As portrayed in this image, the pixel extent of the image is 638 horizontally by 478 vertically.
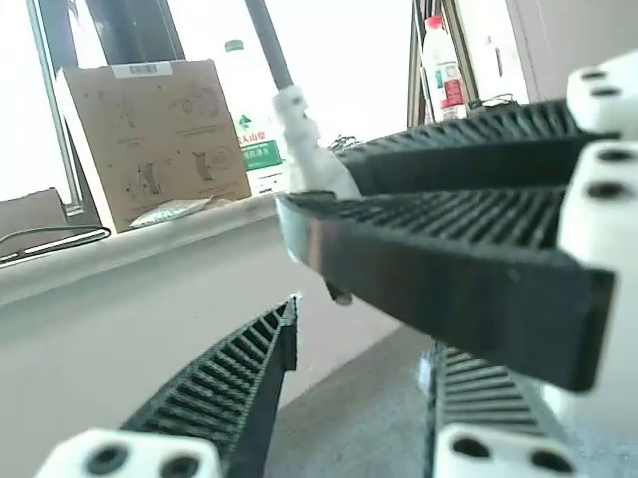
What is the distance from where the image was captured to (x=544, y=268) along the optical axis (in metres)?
0.07

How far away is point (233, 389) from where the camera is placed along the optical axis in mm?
94

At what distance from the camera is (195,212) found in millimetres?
532

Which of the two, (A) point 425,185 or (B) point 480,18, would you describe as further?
(B) point 480,18

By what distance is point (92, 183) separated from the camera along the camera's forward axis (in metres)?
0.56

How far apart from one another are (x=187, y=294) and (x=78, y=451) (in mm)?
461

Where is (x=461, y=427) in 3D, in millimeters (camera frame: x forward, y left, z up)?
(79, -25, -33)

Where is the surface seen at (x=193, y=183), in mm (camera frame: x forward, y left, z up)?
(624, 175, 79)

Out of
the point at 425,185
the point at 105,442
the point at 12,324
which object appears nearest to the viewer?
the point at 105,442

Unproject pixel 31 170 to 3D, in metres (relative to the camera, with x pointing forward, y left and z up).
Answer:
(0.719, 0.460, 0.112)

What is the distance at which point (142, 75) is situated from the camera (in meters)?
0.60

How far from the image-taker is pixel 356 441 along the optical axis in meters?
0.48

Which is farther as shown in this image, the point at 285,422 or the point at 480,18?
the point at 480,18

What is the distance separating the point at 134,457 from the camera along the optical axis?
7.2 cm

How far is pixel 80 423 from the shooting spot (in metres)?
0.44

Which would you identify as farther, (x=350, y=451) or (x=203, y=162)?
(x=203, y=162)

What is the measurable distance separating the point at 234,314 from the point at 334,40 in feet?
3.15

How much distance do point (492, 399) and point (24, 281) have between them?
0.46 metres

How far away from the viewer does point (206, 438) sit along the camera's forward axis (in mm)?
81

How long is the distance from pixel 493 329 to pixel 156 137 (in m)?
0.60

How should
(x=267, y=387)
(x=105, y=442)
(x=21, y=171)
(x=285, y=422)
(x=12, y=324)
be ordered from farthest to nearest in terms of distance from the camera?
1. (x=21, y=171)
2. (x=285, y=422)
3. (x=12, y=324)
4. (x=267, y=387)
5. (x=105, y=442)

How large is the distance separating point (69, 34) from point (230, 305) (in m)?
0.51

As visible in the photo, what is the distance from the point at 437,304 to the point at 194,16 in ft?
2.94
